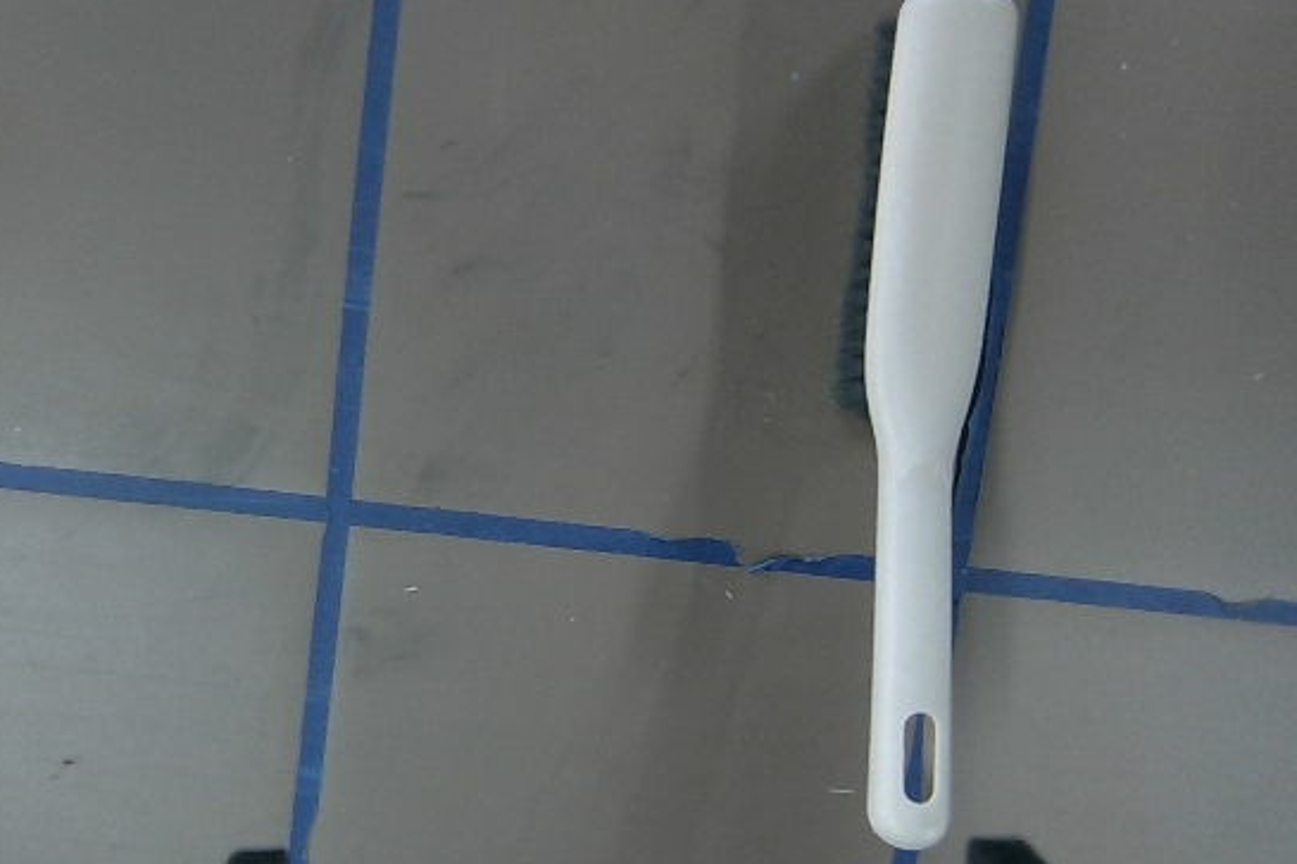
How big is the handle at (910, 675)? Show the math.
Physical span ≈ 12.2 cm
Edges: (907, 848), (914, 465)
Span in pixels = √((914 − 907)² + (848 − 465)²) = 383 px
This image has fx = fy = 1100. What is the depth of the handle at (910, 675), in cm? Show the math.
Distance = focal length × physical span ÷ span in pixels = 1100 × 12.2 ÷ 383 = 35.0 cm
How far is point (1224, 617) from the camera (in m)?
0.431
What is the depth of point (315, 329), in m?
0.410
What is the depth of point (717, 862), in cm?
43.9
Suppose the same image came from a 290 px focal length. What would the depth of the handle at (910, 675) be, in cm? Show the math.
Distance = focal length × physical span ÷ span in pixels = 290 × 12.2 ÷ 383 = 9.2 cm
